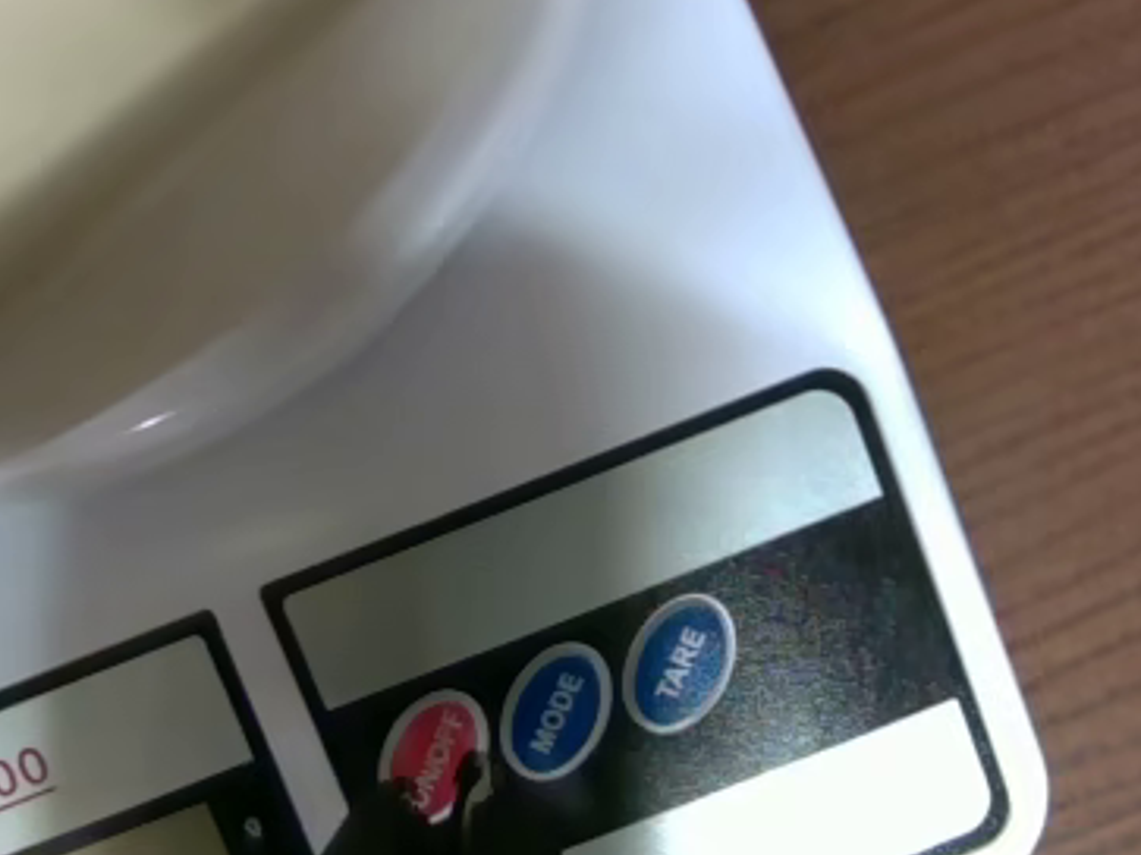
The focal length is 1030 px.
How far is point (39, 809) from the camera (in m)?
0.110
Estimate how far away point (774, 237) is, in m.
0.110
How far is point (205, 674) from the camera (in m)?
0.110
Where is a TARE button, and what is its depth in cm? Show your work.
Location: (677, 664)
Edge pixels: (647, 730), (712, 600)
Apparent size = √((712 - 647)² + (730 - 600)²) = 145 px
Physical size ≈ 1.6 cm
Distance from the camera = focal length × physical size / apparent size = 1030 × 1.6 / 145 = 11.4 cm
